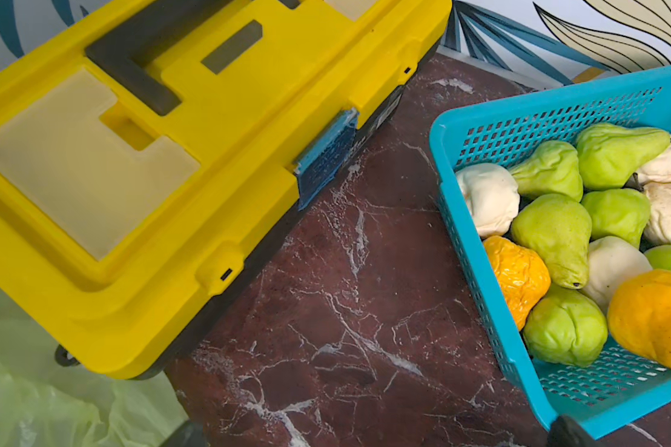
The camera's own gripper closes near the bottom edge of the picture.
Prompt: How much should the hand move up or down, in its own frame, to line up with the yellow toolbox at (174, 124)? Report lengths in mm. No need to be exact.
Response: up by 19 mm

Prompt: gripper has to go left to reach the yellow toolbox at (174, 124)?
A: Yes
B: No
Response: A

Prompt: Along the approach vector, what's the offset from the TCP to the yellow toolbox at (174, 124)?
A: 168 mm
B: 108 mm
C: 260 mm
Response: A

